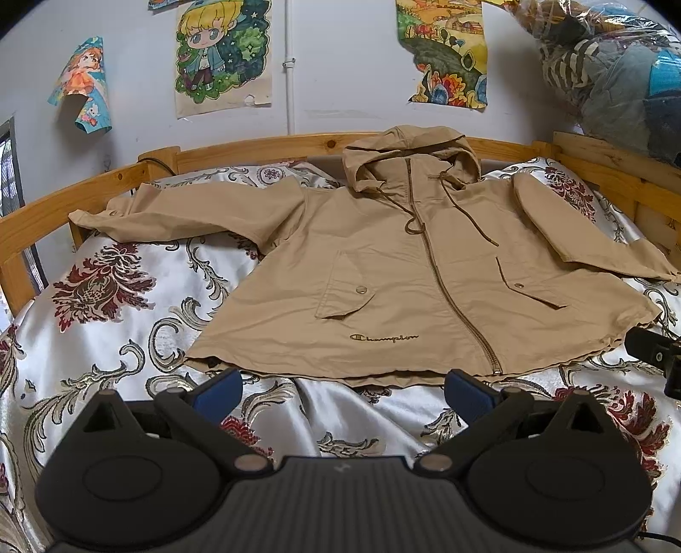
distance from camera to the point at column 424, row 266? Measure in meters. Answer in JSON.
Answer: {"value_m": 0.480}
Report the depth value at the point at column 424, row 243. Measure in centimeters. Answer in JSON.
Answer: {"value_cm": 52.0}
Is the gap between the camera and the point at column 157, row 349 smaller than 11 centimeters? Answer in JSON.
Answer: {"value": false}
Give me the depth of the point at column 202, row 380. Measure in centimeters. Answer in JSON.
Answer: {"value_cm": 25.7}
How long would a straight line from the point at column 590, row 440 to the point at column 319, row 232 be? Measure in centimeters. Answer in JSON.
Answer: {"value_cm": 49.1}
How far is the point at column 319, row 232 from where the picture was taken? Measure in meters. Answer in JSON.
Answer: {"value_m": 0.514}
